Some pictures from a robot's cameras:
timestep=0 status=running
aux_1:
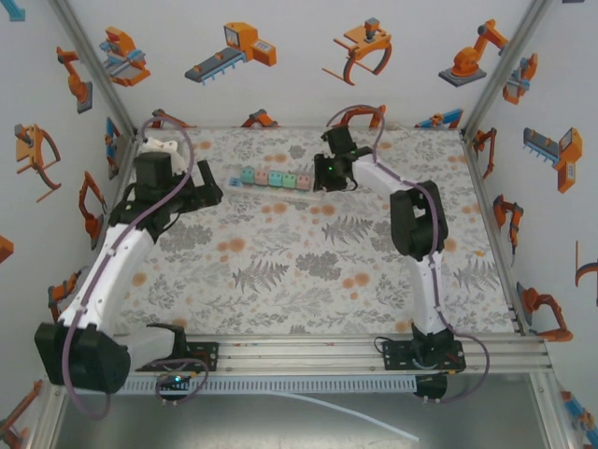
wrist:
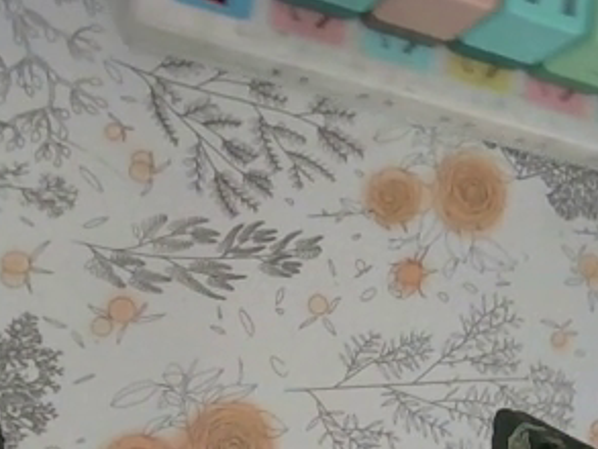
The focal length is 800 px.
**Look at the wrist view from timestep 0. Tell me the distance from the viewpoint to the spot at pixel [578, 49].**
~14.2in

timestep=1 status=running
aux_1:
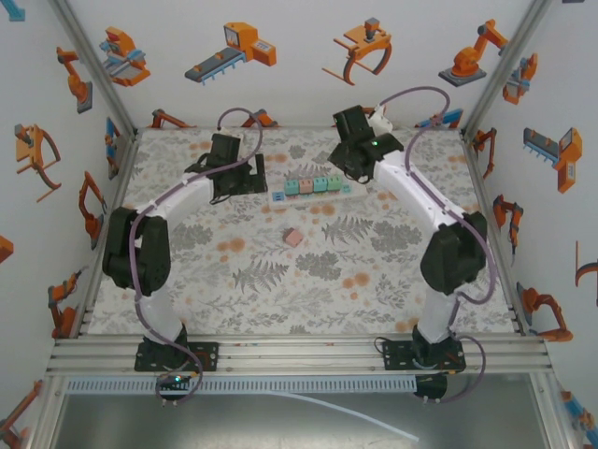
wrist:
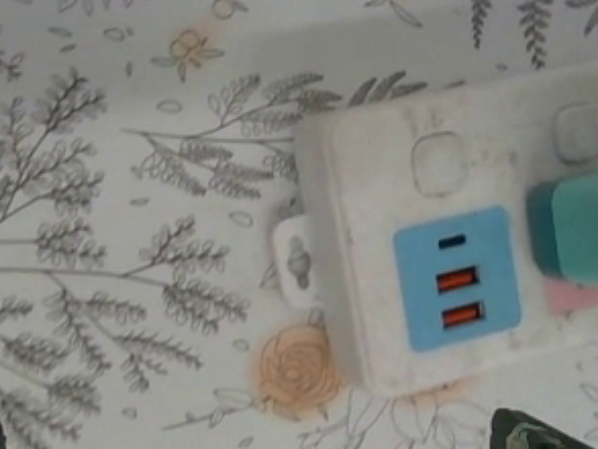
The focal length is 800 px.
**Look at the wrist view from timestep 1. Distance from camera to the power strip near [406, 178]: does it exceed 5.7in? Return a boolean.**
True

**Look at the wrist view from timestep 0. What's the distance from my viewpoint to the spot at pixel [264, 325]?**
~14.1in

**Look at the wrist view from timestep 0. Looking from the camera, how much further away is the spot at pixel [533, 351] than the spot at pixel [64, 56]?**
~2.5in

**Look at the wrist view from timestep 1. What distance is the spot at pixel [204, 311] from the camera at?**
~9.0in

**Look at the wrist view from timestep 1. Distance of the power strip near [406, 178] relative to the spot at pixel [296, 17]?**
~2.3in

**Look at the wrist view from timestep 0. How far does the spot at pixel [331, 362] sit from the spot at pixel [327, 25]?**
~5.8in

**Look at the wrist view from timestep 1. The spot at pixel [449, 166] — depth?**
~8.5in

